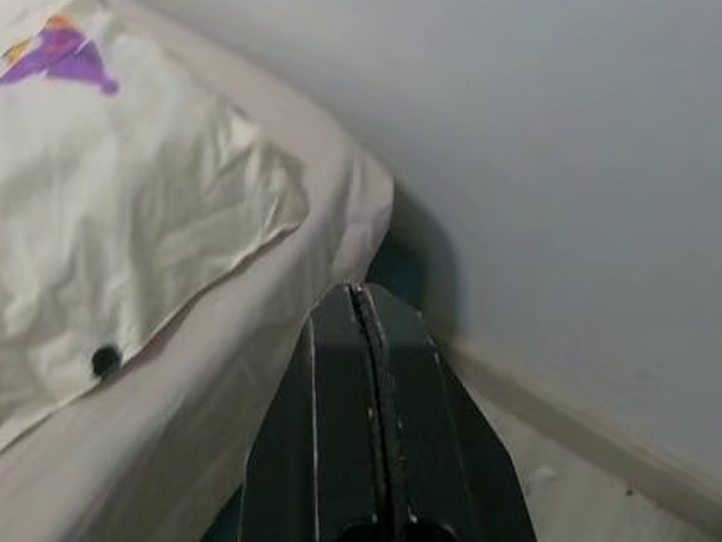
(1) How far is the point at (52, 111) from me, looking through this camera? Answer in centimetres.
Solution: 43.3 cm or so.
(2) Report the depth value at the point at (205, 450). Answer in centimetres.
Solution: 49.0 cm.
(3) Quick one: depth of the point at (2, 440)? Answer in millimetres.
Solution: Its depth is about 408 mm.
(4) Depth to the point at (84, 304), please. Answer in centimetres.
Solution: The camera is 42.3 cm from the point at (84, 304).
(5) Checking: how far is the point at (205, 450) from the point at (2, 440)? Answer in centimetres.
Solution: Estimated: 13.4 cm.
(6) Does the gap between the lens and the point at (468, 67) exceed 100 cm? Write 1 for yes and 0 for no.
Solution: 0
